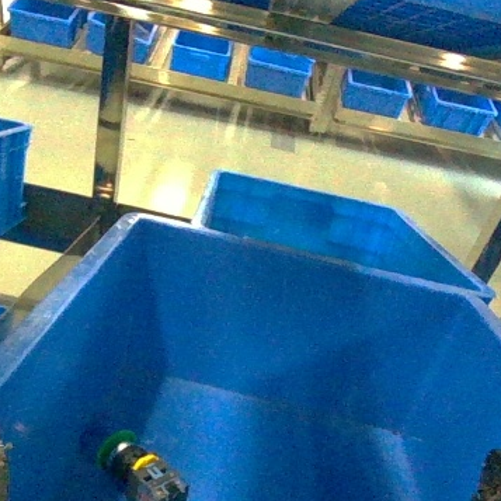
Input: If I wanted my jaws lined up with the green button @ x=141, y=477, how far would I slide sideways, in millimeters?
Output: 50 mm to the left
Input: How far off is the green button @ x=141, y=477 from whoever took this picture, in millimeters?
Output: 424 mm
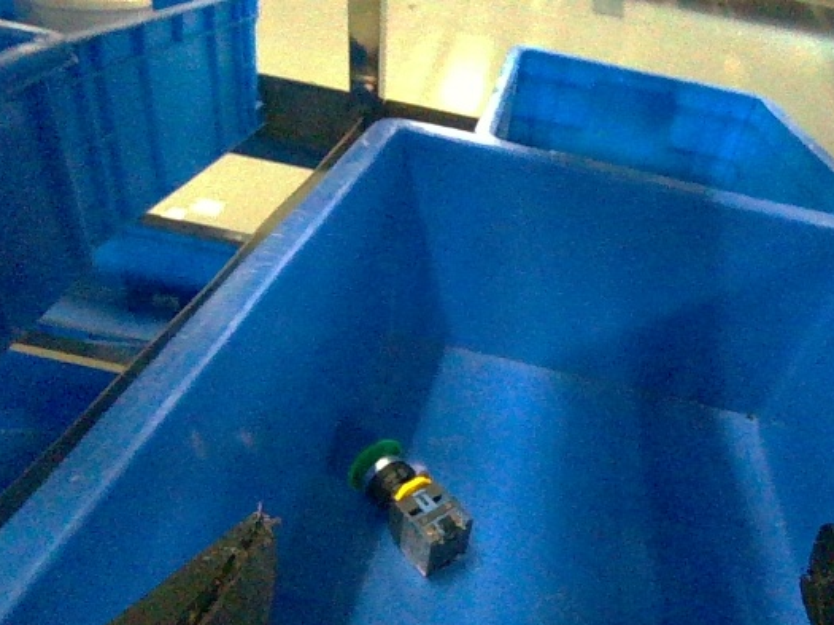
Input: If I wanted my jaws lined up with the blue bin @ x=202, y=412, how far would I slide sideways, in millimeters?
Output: 107 mm to the left
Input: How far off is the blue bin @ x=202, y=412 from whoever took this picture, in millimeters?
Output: 219 mm
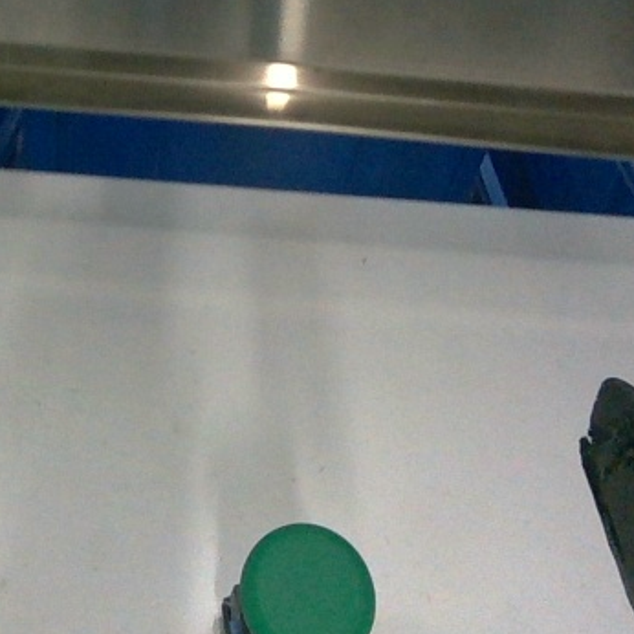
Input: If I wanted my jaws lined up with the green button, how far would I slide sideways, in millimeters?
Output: 16 mm to the right
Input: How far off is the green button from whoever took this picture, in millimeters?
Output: 199 mm
